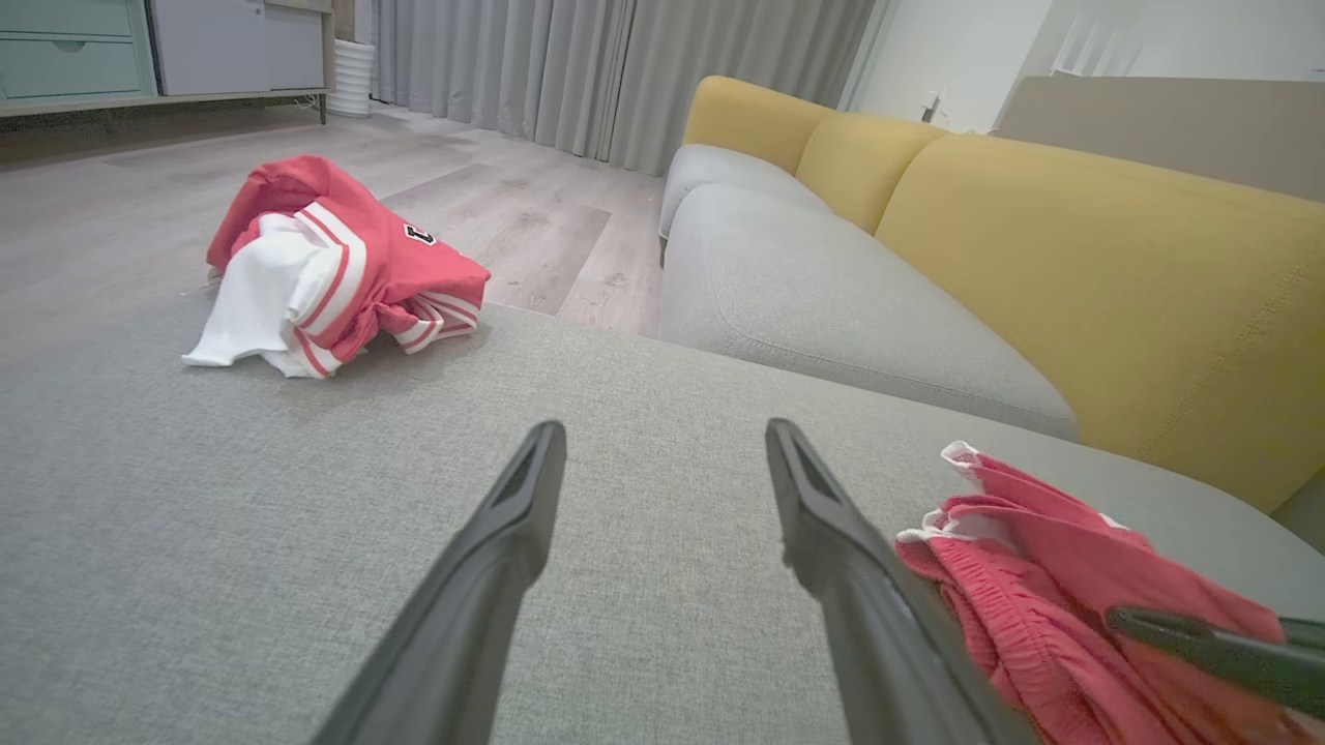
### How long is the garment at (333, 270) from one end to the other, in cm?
about 20.7 centimetres

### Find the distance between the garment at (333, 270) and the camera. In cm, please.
about 27.1 centimetres

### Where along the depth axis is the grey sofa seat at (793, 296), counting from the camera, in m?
about 0.716 metres

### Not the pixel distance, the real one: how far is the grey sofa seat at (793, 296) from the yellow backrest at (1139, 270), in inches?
about 20.1 inches

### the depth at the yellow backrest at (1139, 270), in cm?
about 70.9 centimetres

